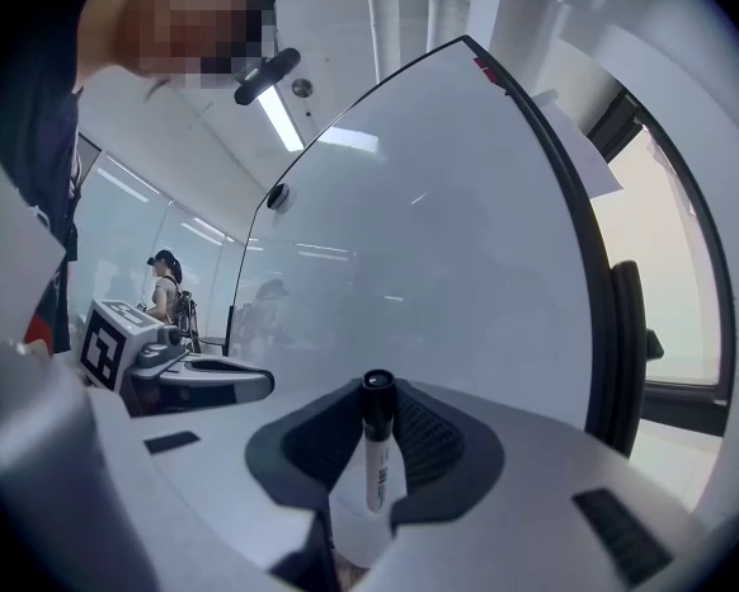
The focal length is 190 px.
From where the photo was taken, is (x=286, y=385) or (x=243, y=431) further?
(x=243, y=431)

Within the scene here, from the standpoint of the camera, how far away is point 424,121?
22.1 cm

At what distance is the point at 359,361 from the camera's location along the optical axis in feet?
0.772

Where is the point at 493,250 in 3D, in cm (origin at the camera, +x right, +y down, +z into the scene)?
(10.8, -3.9, 14.6)

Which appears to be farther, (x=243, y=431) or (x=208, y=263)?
(x=208, y=263)

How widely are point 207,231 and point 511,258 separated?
11.502 feet

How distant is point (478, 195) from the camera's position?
0.524 feet

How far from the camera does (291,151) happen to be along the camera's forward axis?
166.1cm

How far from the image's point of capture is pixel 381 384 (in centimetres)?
10.0

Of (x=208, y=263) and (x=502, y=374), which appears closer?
(x=502, y=374)

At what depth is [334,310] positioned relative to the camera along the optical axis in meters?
0.288

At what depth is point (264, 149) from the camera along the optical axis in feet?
7.049

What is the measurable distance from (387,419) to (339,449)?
0.033 metres

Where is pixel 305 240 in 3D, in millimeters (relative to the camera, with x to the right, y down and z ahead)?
(-143, -121, 403)

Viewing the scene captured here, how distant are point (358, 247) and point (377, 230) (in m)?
0.039

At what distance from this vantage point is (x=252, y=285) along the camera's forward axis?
2.237 feet

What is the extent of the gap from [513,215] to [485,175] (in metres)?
0.056

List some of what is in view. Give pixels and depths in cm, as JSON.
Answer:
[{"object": "whiteboard", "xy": [452, 242], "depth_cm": 17.4}, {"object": "white marker", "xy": [380, 459], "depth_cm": 11.1}]
